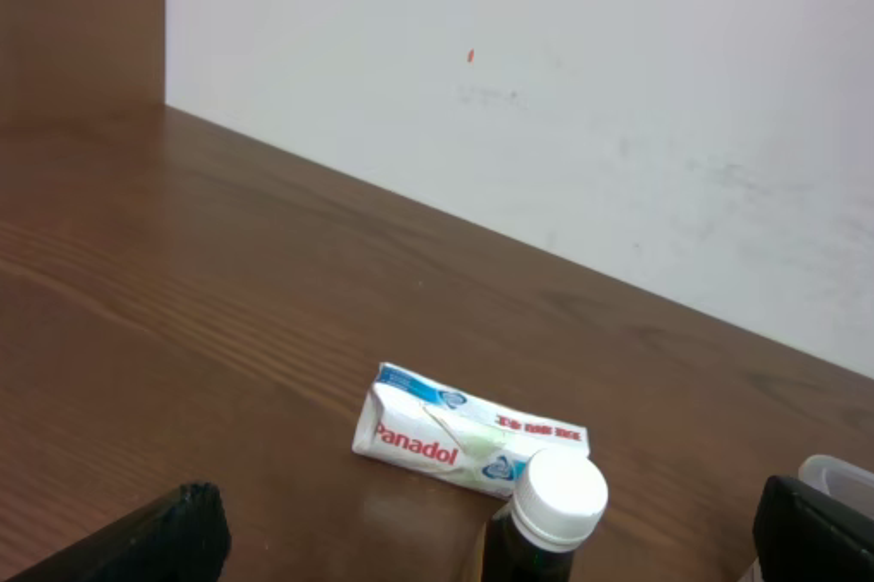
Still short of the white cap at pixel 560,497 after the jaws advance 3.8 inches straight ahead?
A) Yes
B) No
B) No
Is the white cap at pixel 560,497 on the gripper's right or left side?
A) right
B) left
A) right
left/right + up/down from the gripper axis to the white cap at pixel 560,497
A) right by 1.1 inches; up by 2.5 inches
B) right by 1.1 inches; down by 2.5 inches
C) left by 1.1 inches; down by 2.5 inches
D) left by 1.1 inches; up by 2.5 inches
B) right by 1.1 inches; down by 2.5 inches
